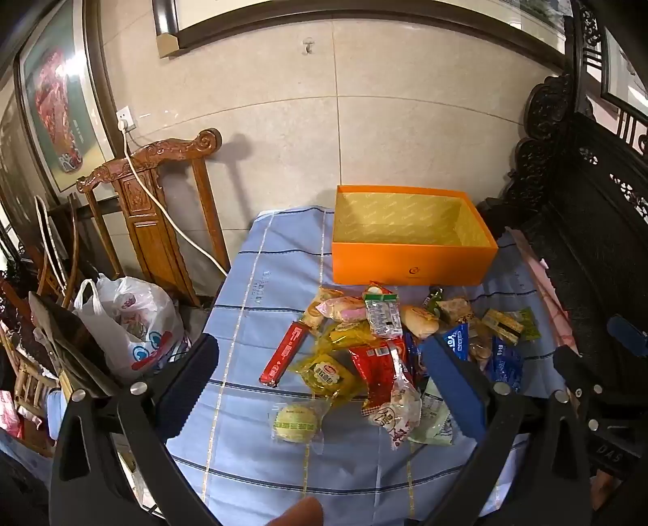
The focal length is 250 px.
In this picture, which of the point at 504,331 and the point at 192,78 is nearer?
the point at 504,331

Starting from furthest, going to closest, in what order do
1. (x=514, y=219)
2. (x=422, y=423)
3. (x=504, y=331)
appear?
(x=514, y=219)
(x=504, y=331)
(x=422, y=423)

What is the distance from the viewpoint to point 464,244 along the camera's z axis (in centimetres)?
55.4

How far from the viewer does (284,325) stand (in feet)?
1.503

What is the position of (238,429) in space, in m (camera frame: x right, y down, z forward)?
(-0.132, 0.260, 0.323)

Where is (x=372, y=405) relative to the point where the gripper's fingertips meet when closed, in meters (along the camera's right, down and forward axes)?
(0.077, 0.171, 0.195)

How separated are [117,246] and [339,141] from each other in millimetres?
1164

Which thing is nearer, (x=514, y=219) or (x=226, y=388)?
(x=226, y=388)

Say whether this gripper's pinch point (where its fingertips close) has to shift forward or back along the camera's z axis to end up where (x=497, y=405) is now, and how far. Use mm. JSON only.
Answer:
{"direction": "back", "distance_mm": 76}

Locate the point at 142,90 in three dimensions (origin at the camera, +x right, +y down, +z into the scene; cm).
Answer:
(-51.6, -51.2, 43.9)

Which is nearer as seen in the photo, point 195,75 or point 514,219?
point 195,75

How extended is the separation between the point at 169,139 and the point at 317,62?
1.284 feet

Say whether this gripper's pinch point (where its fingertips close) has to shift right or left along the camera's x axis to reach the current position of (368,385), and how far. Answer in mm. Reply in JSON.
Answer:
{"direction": "right", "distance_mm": 70}

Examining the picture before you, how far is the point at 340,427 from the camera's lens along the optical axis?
0.323 m

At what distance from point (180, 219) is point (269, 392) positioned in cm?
71.3

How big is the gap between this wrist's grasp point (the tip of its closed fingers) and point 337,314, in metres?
0.279

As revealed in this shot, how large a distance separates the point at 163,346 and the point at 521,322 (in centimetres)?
90.9

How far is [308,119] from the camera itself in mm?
522

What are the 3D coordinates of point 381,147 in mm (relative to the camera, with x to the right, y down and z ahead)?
(149, -295, 552)

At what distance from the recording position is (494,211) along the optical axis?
51.9 centimetres

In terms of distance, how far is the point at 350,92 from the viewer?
46.0cm

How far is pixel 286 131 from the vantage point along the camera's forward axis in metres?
0.548

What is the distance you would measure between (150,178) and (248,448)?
0.668 metres

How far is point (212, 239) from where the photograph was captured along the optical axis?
60.4cm

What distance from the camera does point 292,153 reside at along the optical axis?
59.4 cm

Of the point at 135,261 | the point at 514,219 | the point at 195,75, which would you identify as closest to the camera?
the point at 195,75

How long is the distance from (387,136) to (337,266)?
0.343 metres
